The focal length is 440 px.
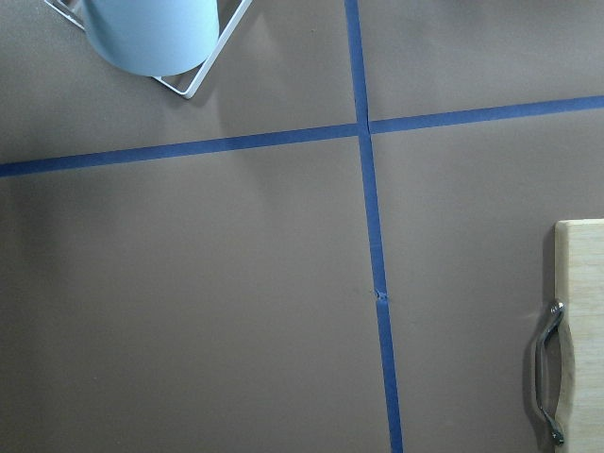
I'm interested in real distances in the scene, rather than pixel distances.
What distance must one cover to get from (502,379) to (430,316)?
80mm

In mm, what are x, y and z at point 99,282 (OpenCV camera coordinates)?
(-163, 43, 352)

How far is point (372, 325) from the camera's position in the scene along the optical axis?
35.6 centimetres

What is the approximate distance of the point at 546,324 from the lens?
1.152 feet

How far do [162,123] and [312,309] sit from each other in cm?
18.9

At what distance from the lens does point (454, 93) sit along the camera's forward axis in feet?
1.128

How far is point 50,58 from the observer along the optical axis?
34.0 cm

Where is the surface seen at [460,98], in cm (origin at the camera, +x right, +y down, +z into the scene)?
(12.3, -10.2, 34.4)

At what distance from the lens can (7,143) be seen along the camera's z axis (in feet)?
1.130

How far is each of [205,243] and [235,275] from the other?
0.114ft

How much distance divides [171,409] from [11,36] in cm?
32.1

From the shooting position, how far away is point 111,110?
34.3 cm

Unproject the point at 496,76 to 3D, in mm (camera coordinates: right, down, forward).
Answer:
(152, -119, 343)

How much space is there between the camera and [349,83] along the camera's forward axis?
0.343m

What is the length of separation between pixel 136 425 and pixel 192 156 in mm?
225

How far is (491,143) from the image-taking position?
346mm

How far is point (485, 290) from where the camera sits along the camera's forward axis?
35.4 centimetres
